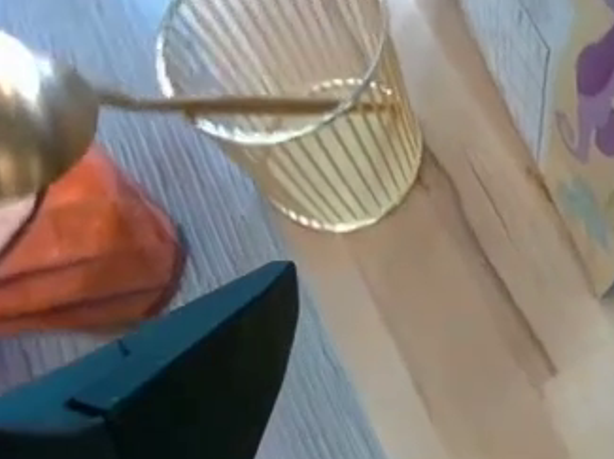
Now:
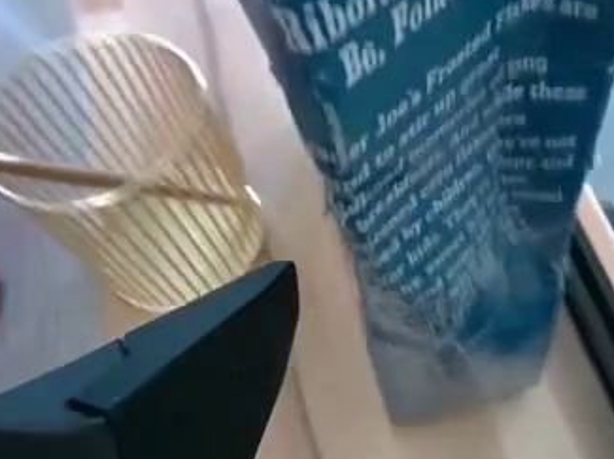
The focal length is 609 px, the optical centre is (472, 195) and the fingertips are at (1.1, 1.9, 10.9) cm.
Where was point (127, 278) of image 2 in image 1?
[309, 201]
